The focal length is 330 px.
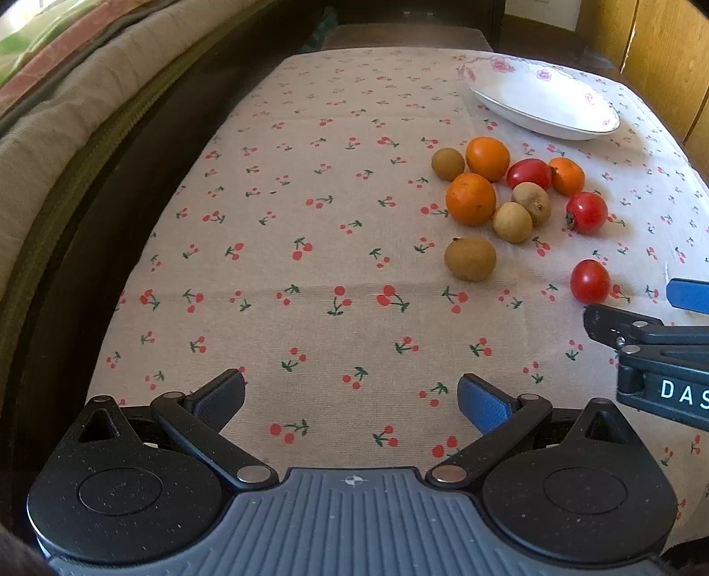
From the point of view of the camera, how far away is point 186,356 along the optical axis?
179 millimetres

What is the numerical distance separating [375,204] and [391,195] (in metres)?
0.015

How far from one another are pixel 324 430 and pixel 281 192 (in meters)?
0.172

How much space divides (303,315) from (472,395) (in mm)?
105

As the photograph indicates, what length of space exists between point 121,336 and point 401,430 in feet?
0.622

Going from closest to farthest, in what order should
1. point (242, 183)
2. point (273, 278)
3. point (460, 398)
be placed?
point (460, 398), point (273, 278), point (242, 183)

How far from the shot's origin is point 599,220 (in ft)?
0.609

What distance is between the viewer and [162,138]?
0.252 m

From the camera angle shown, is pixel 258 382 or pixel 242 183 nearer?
pixel 258 382

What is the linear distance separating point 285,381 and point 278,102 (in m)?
0.310

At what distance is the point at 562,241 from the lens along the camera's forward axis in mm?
199

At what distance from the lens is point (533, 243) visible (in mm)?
200

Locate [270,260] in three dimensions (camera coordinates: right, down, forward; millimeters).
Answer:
(-53, -26, 208)

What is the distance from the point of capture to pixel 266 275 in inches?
7.99

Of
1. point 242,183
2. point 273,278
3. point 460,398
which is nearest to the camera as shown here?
point 460,398

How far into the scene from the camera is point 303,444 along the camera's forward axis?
0.153 metres

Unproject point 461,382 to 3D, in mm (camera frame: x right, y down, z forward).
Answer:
(47, 36, 136)

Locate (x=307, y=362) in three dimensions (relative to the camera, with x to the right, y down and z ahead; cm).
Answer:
(-2.5, 3.3, 17.5)

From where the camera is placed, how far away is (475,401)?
0.121 meters

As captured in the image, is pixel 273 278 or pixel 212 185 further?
pixel 212 185

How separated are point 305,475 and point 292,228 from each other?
0.183 m

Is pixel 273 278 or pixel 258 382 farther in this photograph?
pixel 273 278

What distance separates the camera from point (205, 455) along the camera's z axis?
0.065 metres
